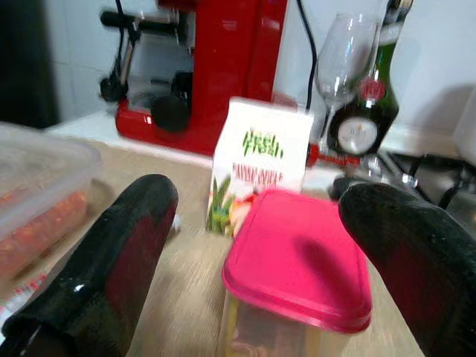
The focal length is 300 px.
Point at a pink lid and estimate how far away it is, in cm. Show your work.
Location: (294, 264)
Edges: (237, 236), (368, 279)
Apparent span = sqrt((368 - 237)^2 + (279 - 236)^2) = 138 px
Physical span ≈ 5.8 cm
Depth = focal length * physical span / apparent span = 300 * 5.8 / 138 = 12.6 cm
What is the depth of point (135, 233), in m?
0.068
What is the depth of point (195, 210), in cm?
27.6
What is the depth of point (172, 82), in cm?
50.8
